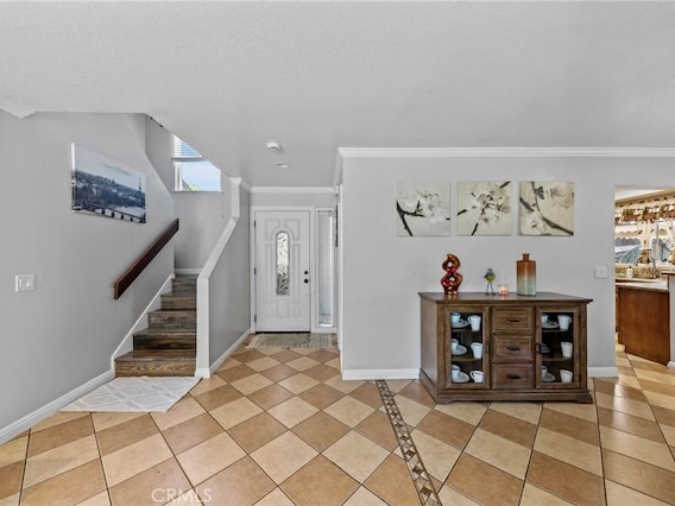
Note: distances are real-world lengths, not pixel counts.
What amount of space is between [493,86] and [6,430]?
3913 millimetres

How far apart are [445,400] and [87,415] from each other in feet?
9.45

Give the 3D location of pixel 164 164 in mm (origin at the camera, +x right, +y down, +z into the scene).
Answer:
(-2948, -1505, 4783)

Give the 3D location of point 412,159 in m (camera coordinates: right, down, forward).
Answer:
(0.76, -0.94, 2.90)

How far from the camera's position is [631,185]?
306cm

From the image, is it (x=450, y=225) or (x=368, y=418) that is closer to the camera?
(x=368, y=418)

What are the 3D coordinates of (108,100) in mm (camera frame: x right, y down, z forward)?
(-1514, -1008, 1848)

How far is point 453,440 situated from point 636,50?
2442mm

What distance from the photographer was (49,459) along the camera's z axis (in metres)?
1.73

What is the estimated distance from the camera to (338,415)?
7.35 feet

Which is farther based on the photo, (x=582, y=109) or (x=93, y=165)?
(x=93, y=165)

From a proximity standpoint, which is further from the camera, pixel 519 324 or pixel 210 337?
pixel 210 337

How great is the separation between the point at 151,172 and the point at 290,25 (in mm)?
3052

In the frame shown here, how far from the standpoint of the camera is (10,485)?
1.53 meters

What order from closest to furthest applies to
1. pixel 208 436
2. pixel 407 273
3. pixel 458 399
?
1. pixel 208 436
2. pixel 458 399
3. pixel 407 273

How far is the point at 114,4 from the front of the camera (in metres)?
1.13

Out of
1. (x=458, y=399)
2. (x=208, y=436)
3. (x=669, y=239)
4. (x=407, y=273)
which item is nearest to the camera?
(x=208, y=436)

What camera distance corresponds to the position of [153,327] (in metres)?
3.33

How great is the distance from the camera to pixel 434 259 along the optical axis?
9.60ft

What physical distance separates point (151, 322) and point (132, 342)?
29 cm

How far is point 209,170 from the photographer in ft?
16.3

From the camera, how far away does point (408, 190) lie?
114 inches

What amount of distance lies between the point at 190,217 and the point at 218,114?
127 inches
